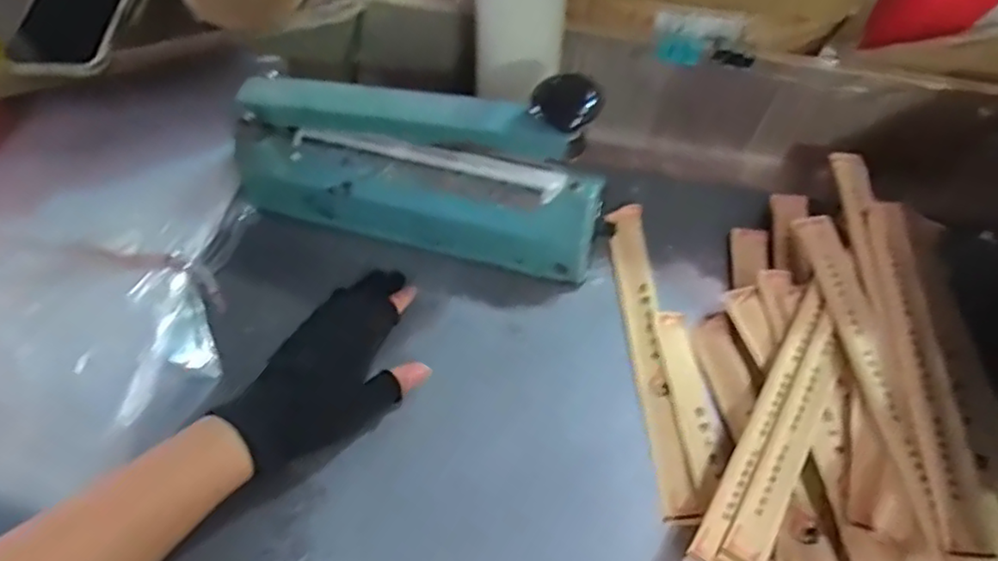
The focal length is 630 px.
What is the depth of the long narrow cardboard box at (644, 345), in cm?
49.9
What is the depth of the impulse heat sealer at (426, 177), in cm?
48.9
